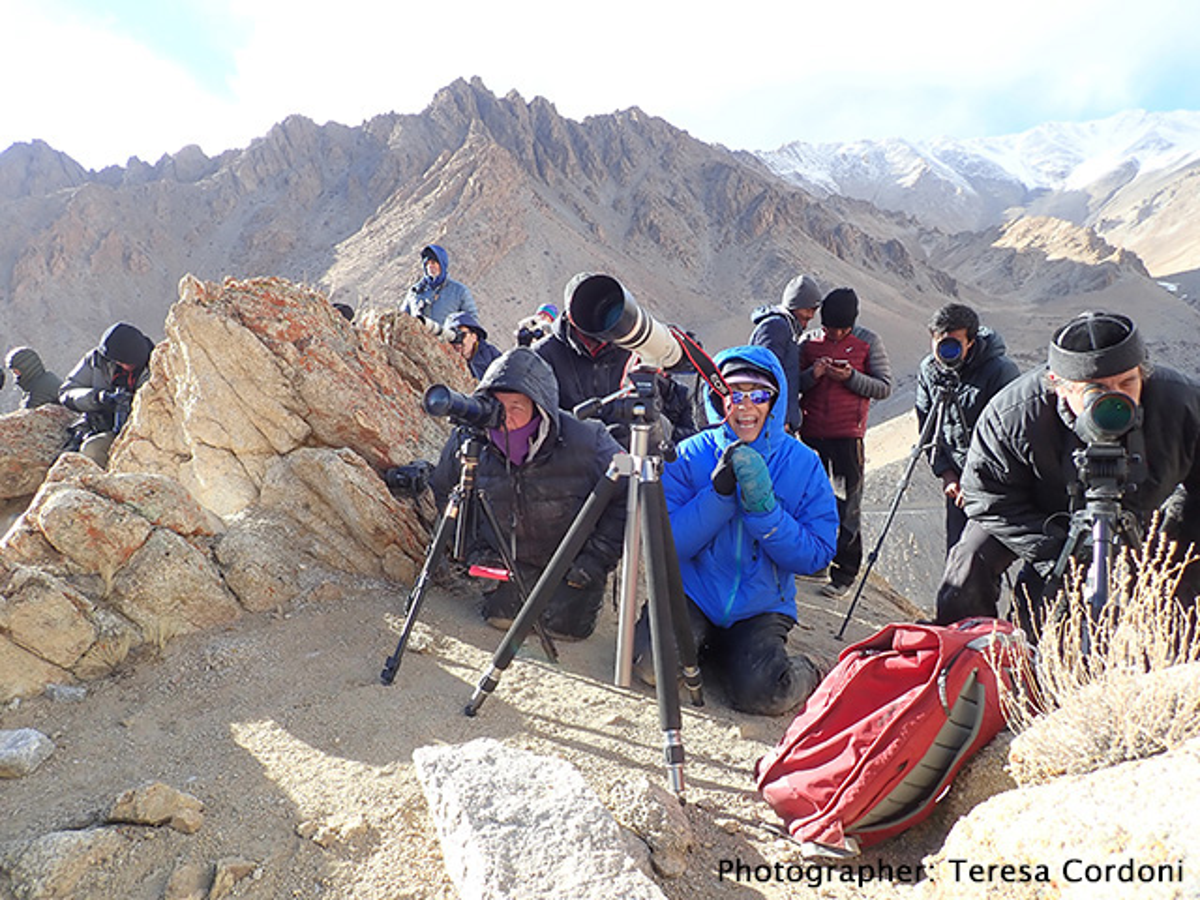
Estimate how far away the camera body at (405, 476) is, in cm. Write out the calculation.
Opposite edges: (383, 478), (431, 478)
Real span ≈ 30.4 cm
Span in the image = 431 - 383 = 48 px
Focal length ≈ 690 px
Depth = focal length · real span / span in the image = 690 · 30.4 / 48 = 437.0 cm
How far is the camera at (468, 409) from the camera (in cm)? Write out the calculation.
Opposite edges: (423, 398), (503, 419)
Real span ≈ 37.2 cm
Span in the image = √((503 - 423)² + (419 - 398)²) = 83 px
Depth = focal length · real span / span in the image = 690 · 37.2 / 83 = 309.3 cm
